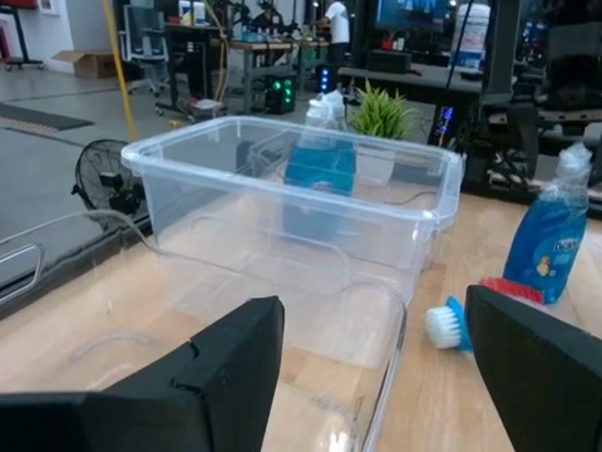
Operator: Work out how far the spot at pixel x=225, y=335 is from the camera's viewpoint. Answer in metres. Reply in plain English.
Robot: The camera depth at the spot at pixel x=225, y=335 is 0.078 metres.
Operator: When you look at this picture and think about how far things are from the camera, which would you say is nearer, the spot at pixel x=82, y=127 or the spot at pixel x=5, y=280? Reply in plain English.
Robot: Between the spot at pixel x=82, y=127 and the spot at pixel x=5, y=280, the one closer to the camera is the spot at pixel x=5, y=280.
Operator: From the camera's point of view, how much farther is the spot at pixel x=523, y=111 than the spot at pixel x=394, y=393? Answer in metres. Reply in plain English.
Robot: Seen from the camera, the spot at pixel x=523, y=111 lies further off than the spot at pixel x=394, y=393 by about 0.100 metres.
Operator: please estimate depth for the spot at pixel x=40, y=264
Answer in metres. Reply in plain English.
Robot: The spot at pixel x=40, y=264 lies at roughly 0.346 metres from the camera.
